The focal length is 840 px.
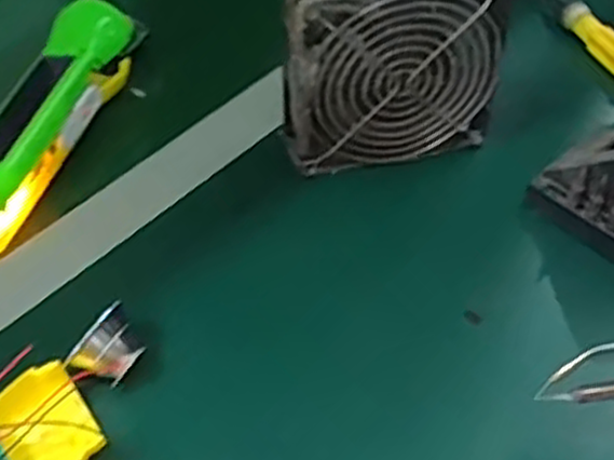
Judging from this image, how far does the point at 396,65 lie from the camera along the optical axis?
1.521ft

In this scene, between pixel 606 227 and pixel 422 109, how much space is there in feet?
0.405

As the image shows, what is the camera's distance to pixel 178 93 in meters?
1.217

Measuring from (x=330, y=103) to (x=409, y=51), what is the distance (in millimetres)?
51

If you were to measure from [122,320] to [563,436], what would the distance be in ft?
0.741

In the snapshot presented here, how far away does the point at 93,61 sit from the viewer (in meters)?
0.528

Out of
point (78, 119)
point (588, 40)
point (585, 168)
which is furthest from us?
point (588, 40)

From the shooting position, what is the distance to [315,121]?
0.475 meters

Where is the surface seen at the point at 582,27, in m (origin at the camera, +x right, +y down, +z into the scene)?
(0.189, -0.139, 0.584)

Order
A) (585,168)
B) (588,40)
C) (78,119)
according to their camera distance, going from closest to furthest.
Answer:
(585,168), (78,119), (588,40)

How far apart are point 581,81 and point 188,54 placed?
71.9 centimetres

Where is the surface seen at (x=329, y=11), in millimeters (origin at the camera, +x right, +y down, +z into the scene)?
(11, -109, 424)

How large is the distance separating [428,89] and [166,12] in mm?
753

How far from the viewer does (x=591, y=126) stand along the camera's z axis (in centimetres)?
53.3

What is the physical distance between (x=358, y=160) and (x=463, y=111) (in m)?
0.068

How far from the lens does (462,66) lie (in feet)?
1.557

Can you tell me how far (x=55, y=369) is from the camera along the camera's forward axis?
391 mm

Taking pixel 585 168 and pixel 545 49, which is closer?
pixel 585 168

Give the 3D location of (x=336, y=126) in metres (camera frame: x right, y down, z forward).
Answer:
(0.017, -0.059, 0.482)

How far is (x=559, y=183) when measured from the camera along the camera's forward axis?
47.5 cm

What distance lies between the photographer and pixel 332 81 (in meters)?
0.458

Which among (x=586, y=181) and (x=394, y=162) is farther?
(x=394, y=162)
